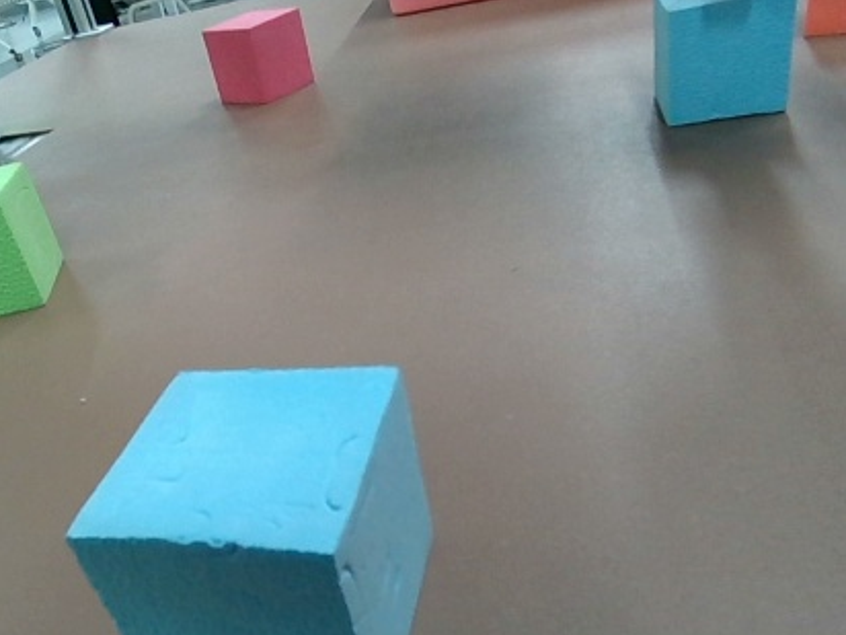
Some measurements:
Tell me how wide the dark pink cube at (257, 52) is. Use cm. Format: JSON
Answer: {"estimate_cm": 8.4}
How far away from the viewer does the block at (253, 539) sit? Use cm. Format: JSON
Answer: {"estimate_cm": 15.3}
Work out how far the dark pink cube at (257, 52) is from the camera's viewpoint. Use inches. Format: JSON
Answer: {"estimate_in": 25.5}
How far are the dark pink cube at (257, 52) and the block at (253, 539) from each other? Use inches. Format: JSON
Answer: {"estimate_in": 23.0}
